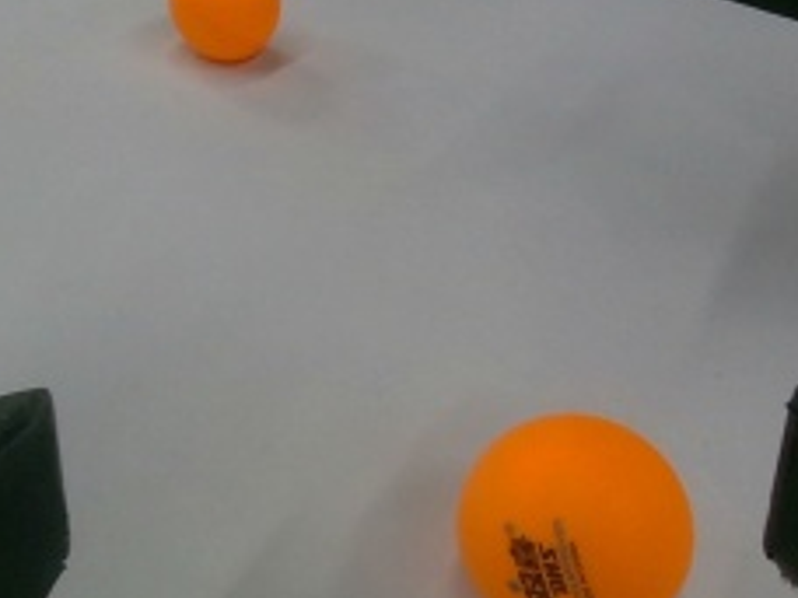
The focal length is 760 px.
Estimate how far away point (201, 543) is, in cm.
14.9
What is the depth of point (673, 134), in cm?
28.4
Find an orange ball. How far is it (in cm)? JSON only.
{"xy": [575, 512], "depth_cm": 11.9}
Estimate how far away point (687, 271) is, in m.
0.228
